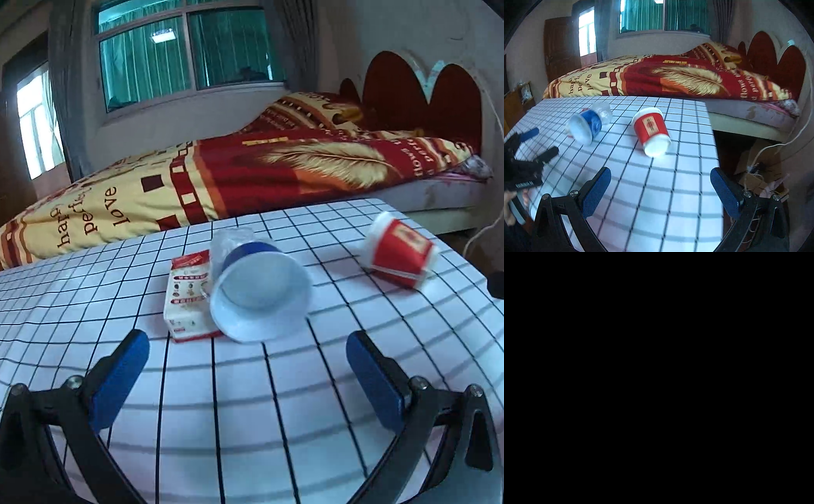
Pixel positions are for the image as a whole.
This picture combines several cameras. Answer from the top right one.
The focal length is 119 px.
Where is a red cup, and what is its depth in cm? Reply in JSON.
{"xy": [652, 131], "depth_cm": 20.9}
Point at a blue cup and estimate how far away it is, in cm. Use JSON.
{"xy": [585, 124], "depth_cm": 21.6}
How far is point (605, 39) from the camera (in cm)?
143.3
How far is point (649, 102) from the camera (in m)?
0.416
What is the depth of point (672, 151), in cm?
23.9
